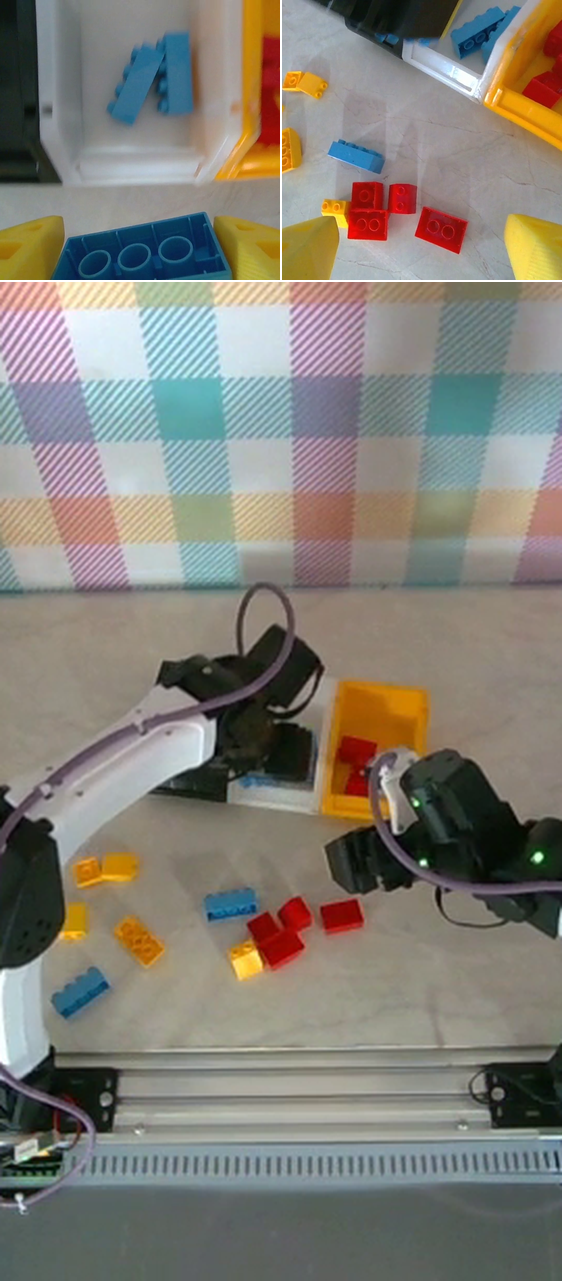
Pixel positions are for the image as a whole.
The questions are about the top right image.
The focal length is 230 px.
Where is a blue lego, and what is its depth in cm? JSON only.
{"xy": [355, 156], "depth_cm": 27.4}
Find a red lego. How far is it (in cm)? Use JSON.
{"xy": [439, 229], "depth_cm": 23.1}
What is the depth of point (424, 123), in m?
0.292
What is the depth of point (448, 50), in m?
0.306
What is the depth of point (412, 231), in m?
0.260
